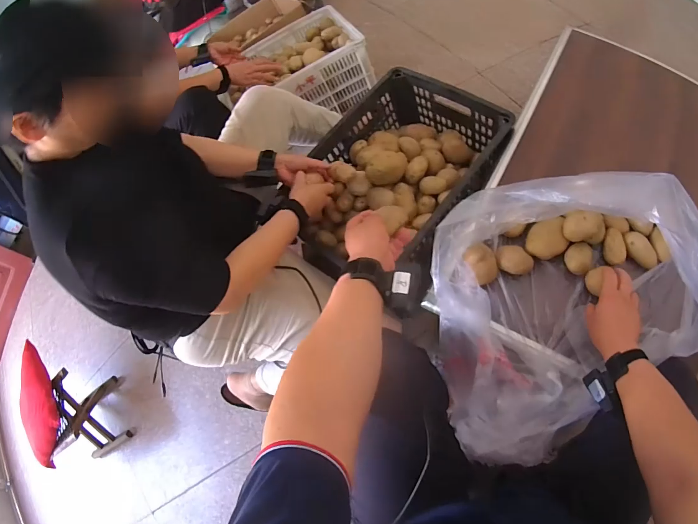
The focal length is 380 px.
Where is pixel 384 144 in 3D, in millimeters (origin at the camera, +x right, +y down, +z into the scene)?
(82, -297, 934)

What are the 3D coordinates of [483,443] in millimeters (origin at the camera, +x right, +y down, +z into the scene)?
(205, 281, 520)

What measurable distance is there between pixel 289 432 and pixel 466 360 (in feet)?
1.123

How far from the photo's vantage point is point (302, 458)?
0.939 feet

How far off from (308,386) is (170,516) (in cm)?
114.0

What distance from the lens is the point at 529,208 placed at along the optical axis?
1.903ft

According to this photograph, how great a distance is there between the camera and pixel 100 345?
138.8cm

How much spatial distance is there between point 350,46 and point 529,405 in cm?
110.2

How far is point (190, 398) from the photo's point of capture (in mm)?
1142

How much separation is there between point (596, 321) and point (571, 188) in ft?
0.694

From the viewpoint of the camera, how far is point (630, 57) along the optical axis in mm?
783

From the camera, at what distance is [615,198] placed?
45.4 cm

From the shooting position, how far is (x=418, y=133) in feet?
3.162

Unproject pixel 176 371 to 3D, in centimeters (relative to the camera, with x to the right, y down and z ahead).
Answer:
(-62.8, 36.9, 122.5)

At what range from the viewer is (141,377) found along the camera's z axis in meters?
1.242

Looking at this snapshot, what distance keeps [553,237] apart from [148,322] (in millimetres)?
732

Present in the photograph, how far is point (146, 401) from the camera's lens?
3.995 feet
